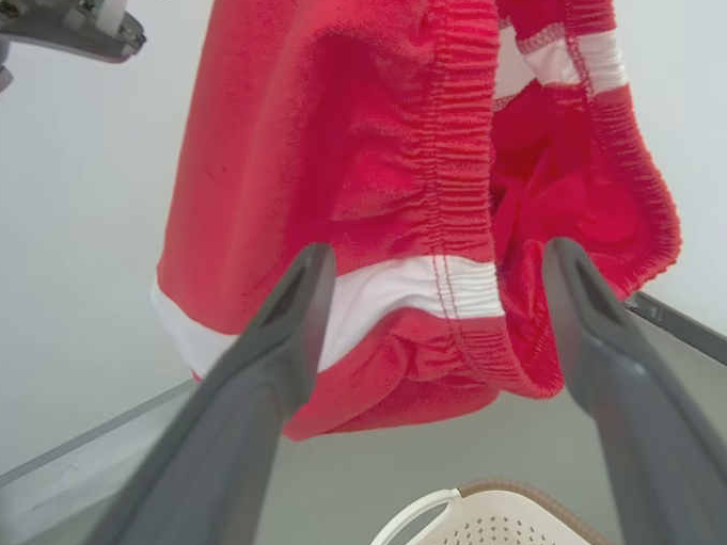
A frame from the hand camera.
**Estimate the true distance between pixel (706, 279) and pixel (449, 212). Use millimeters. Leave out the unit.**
792

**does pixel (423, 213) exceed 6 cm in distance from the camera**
yes

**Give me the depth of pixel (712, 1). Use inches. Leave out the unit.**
24.2

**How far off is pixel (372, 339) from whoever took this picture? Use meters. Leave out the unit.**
0.138

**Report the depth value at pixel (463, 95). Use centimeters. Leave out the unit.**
11.7

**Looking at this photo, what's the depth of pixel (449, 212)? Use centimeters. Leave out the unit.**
12.2

